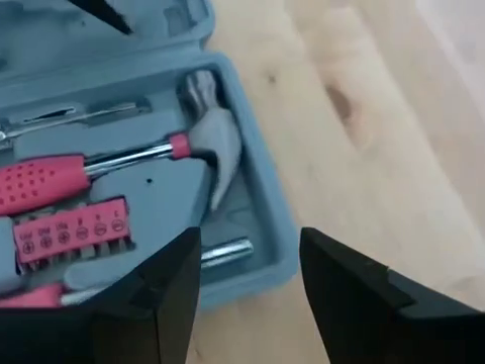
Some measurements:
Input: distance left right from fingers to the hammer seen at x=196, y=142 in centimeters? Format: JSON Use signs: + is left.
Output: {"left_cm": 2.1}
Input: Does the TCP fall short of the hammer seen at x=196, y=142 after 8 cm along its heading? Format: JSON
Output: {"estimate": false}
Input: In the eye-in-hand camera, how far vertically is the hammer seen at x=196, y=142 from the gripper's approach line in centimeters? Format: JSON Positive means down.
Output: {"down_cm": -1.8}
